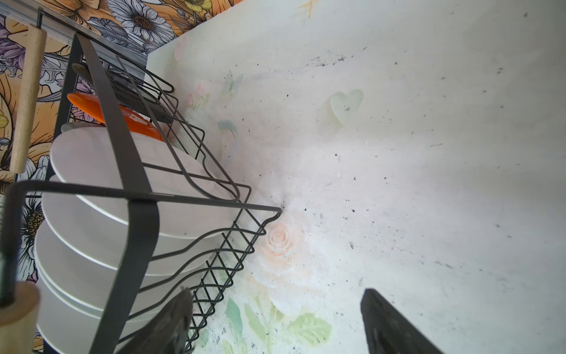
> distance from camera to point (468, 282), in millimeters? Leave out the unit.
139
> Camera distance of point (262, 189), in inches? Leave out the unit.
10.2
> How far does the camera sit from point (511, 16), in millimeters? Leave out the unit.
138
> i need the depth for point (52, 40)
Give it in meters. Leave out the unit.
0.467
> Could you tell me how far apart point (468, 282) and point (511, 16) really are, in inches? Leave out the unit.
6.9
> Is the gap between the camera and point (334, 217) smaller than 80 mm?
No.
